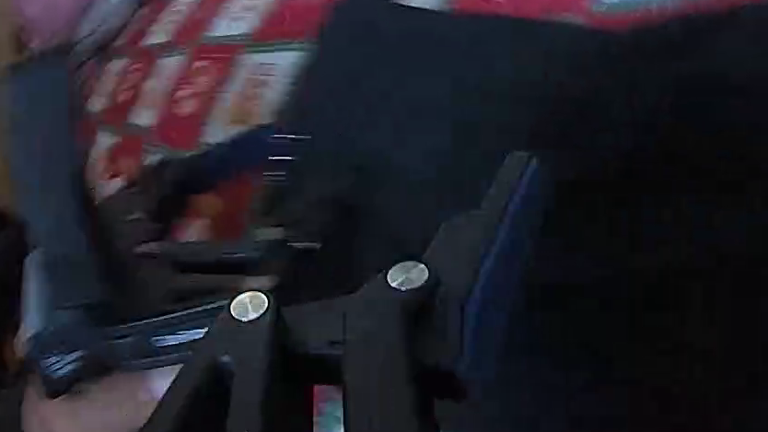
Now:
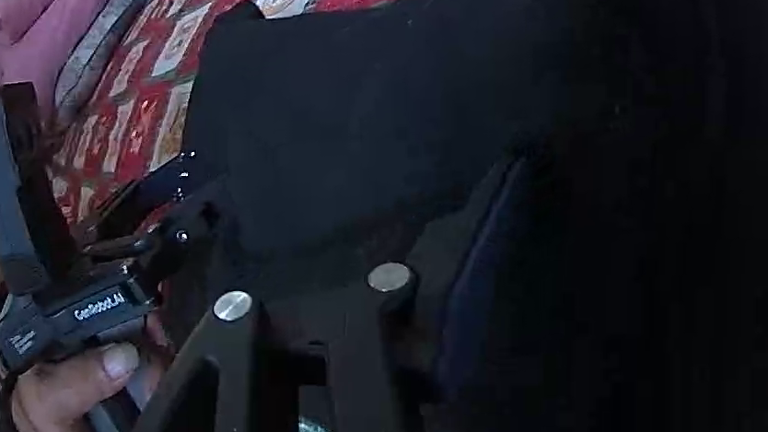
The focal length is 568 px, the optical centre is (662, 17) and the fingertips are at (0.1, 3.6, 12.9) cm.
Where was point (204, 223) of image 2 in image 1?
[336, 225]
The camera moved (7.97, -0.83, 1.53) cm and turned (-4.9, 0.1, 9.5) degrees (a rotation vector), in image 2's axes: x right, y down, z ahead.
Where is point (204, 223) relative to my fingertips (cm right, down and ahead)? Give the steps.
In image 1: (336, 225)
Lens distortion: too large to triangulate
Estimated depth ≈ 15.6 cm
Right of the camera ≈ -17.9 cm
Down from the camera ≈ 8.0 cm
From the fingertips = (right, down, depth) - fingertips = (-17.9, 8.0, 15.6) - (0.1, 3.6, 12.9) = (-18.0, 4.4, 2.7) cm
Is that point where the fingertips would close? no
